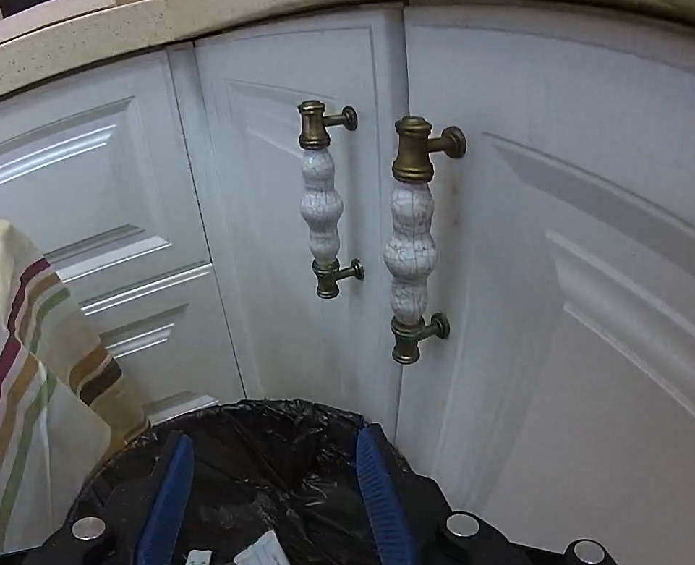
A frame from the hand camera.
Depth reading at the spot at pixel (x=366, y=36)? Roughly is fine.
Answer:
19 cm.
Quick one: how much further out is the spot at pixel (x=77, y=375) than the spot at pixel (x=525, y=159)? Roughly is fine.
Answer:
27 cm.
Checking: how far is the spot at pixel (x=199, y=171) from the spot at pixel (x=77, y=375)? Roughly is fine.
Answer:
30 cm.
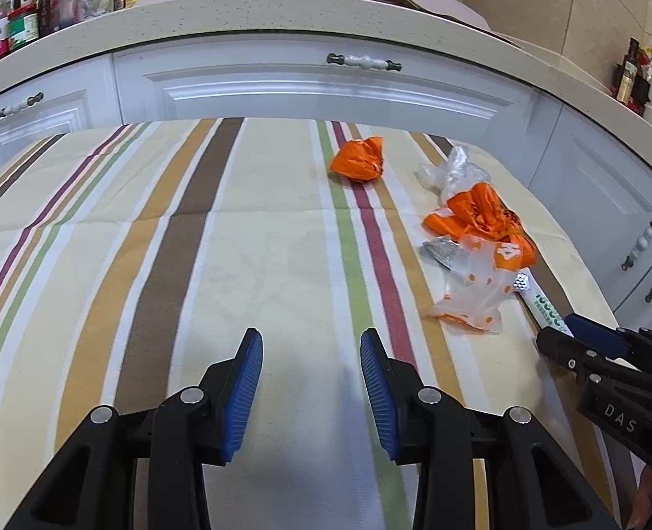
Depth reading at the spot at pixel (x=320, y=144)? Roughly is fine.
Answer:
33 cm.
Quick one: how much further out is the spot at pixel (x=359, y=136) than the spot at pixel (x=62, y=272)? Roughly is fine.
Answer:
20 cm.
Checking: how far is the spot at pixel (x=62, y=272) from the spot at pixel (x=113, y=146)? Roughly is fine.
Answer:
22 cm.
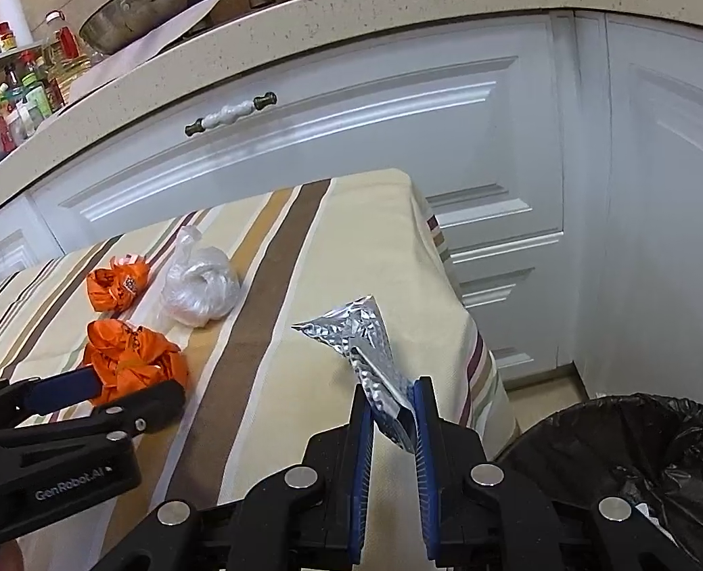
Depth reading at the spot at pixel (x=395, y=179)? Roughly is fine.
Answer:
34 cm.
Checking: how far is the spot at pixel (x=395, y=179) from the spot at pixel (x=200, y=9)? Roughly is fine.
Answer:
38 cm.
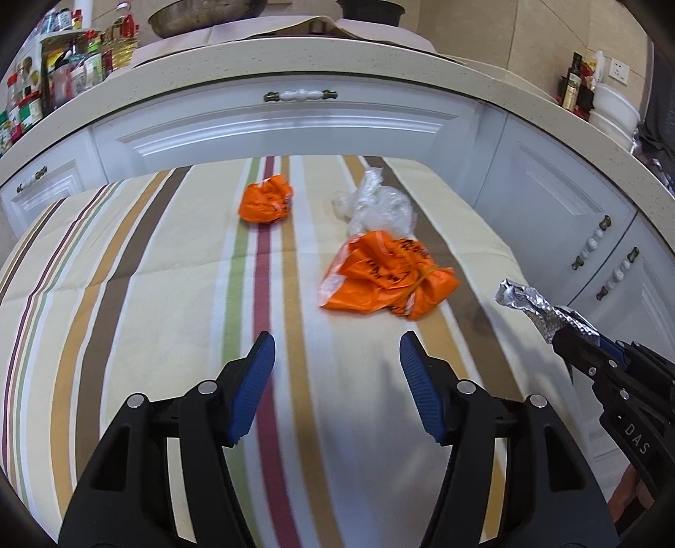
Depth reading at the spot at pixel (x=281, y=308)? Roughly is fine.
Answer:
17 cm.
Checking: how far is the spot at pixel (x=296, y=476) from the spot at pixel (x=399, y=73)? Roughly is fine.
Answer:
52 cm.
